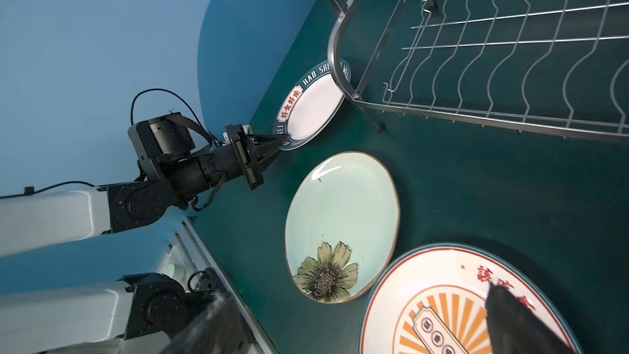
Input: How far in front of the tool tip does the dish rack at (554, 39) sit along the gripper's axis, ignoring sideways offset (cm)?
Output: The dish rack at (554, 39): 27.1 cm.
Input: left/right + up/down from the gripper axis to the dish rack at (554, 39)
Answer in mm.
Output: Move the gripper 234 mm right and 70 mm up.
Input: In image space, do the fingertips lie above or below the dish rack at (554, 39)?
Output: The fingertips appear below the dish rack at (554, 39) in the picture.
